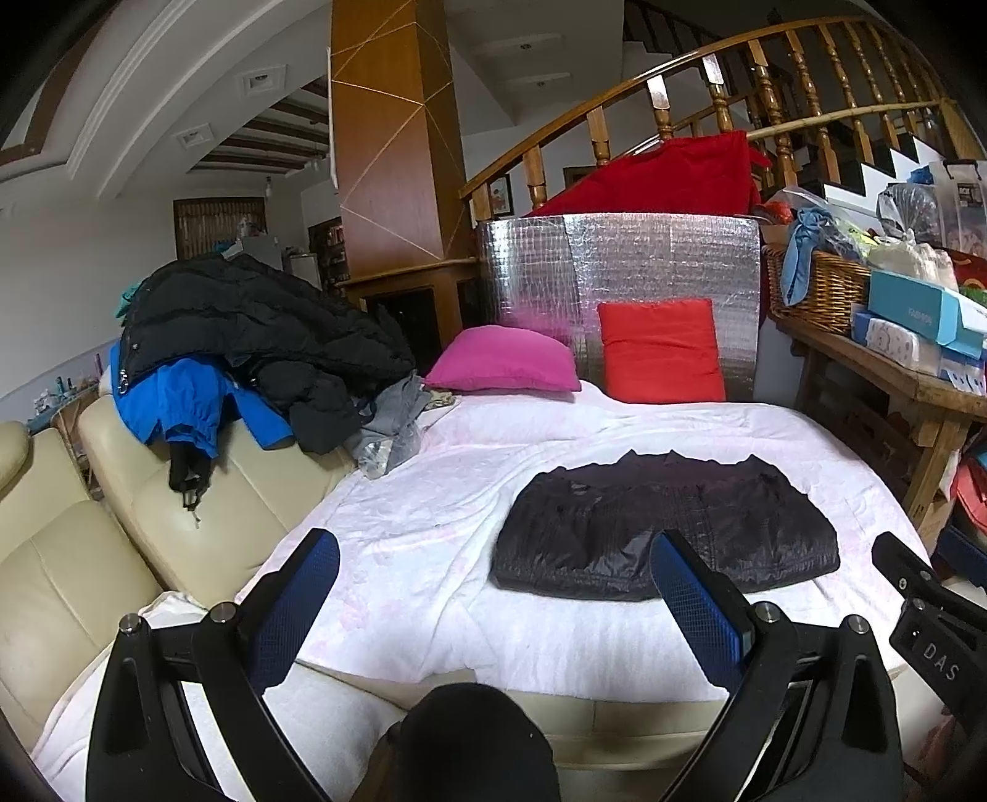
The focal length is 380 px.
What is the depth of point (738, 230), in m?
0.913
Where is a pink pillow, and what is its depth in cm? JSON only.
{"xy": [506, 357], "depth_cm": 94.8}
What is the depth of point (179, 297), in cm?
50.1
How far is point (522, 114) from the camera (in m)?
3.314
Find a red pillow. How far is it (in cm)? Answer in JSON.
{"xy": [659, 352], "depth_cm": 107.5}
